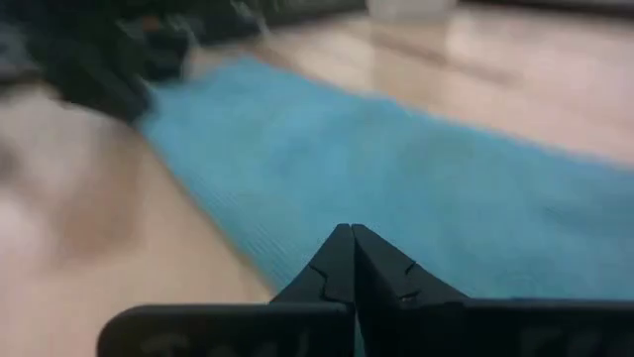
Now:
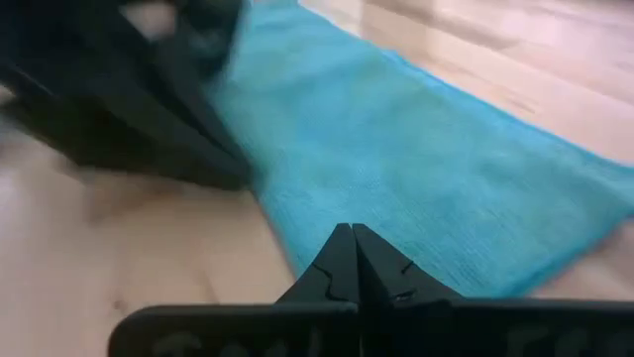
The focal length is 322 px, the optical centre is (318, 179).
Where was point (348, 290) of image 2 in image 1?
on the gripper
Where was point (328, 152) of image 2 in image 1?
[295, 195]
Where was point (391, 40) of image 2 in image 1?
[388, 76]
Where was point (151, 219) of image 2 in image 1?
[97, 267]
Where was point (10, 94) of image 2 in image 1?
out of view
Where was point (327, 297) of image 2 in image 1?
on the gripper
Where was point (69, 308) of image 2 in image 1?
out of view
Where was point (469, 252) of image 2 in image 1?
hidden
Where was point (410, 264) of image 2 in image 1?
on the gripper
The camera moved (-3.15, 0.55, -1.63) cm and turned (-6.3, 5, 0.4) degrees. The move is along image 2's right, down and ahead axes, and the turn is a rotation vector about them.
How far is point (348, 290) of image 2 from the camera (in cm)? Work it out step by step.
Same point in image 1: it moves with the camera, so can't triangulate
Estimated depth: about 6.3 cm
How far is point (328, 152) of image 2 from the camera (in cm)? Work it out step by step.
Same point in image 1: (295, 195)
Lens distortion: small
Corrected for the turn = (295, 195) rotated by (6.3, -5, -0.4) degrees = (266, 160)
Parallax in x = 266 - 328 = -62 px
Pixels from centre = 266 - 318 = -52 px
Depth = (focal length * move right - pixels from centre * move ahead) / parallax = (322 * (-3.15) - (-52) * (-1.63)) / (-62) = (-1014.3 - 84.76) / (-62) = -1099.06 / (-62) = 17.7 cm
